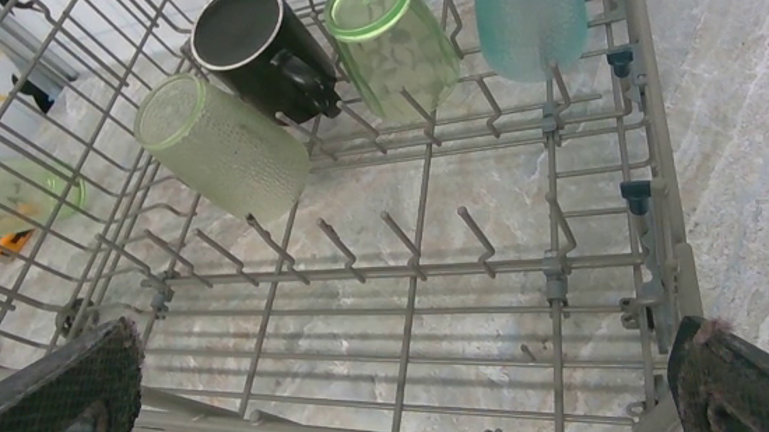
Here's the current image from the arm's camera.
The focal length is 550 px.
Input: From the camera's view, which of right or left makes the statement 'the green tumbler at <390, 45> lies to the ___ of the light-green tumbler at <220, 147>' untrue?
Output: left
Input: Swinging the camera left or right would put the light-green tumbler at <220, 147> farther from the centre of view. Which is it?
Output: right
Input: In a left-right flipped copy of this picture, which side would the black mug at <256, 49> be on relative to the green tumbler at <390, 45>, right or left?
Output: right
